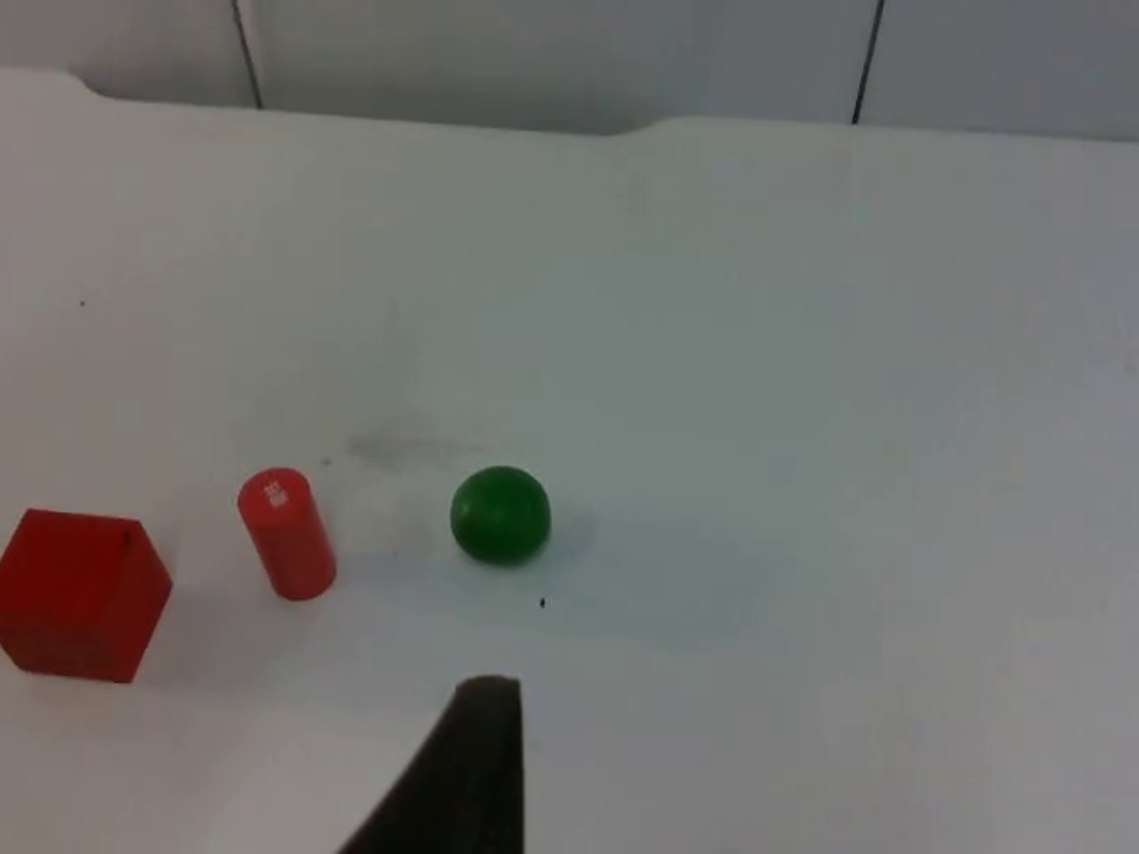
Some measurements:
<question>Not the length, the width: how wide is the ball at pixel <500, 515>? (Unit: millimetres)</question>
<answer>44 millimetres</answer>
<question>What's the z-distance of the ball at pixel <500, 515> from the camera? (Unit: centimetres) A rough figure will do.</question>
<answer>47 centimetres</answer>
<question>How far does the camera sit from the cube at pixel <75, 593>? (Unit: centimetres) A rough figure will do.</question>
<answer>43 centimetres</answer>
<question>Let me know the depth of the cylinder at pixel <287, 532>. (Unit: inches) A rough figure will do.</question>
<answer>17 inches</answer>
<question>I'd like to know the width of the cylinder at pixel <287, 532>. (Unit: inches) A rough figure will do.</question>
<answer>1 inch</answer>
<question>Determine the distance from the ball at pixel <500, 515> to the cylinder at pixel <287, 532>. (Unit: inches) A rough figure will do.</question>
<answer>3 inches</answer>
